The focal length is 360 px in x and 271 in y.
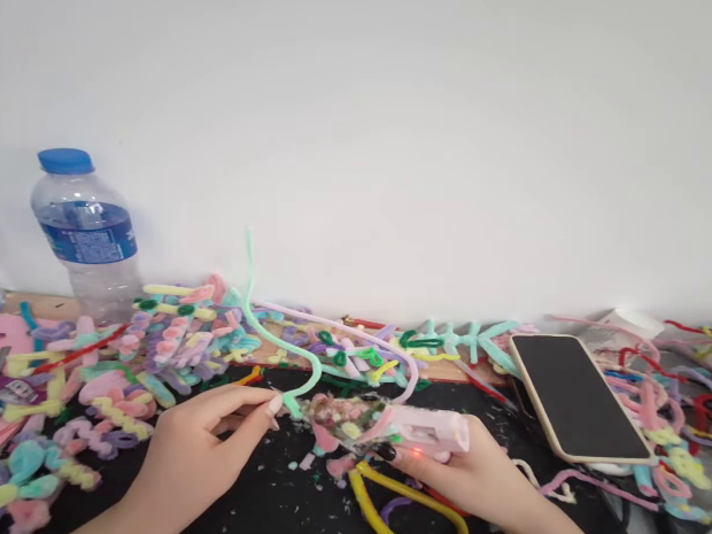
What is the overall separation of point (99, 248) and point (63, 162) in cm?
8.6

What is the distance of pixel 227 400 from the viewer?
0.235 metres

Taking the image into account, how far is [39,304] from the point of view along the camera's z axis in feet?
1.239

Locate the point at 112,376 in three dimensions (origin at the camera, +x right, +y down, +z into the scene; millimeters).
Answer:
(-210, 126, 290)

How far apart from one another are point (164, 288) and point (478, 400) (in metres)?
0.355

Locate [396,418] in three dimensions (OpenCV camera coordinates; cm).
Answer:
(2.5, 12.9, 22.3)

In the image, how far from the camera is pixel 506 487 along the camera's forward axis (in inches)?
9.06

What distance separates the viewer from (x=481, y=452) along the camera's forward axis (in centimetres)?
24.3

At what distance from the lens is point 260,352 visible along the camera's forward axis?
374mm

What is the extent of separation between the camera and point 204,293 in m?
0.336

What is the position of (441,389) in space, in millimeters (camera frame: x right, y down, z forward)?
(91, 176, 384)

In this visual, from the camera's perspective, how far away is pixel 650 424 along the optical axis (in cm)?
34.9

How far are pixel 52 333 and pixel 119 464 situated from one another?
18.0 cm

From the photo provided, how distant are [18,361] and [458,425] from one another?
0.370 m

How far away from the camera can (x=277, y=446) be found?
0.939ft

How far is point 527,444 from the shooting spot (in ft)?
1.105
